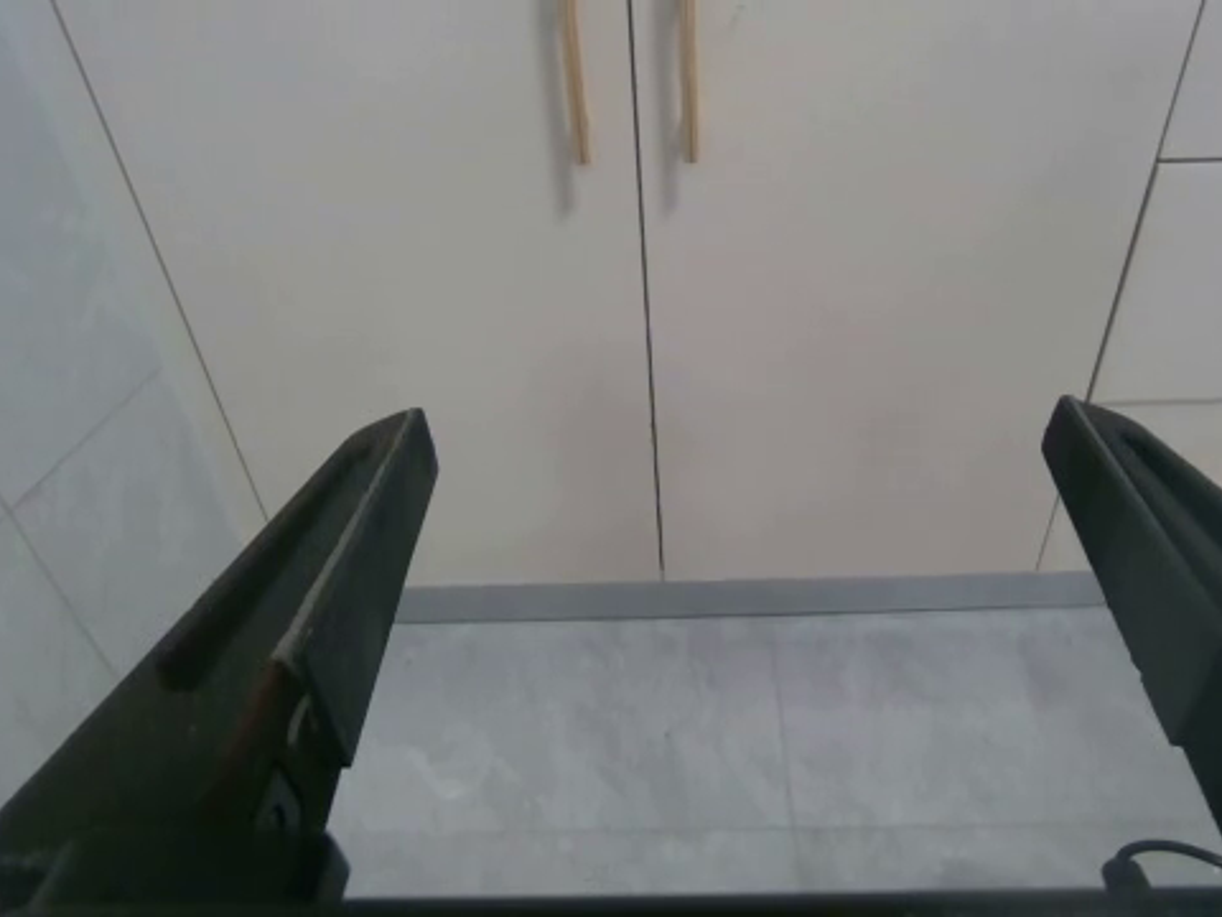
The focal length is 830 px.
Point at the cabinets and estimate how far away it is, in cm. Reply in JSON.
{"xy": [892, 304], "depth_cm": 72.1}
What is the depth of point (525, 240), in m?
0.684
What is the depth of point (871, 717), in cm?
91.0
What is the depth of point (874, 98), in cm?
61.7
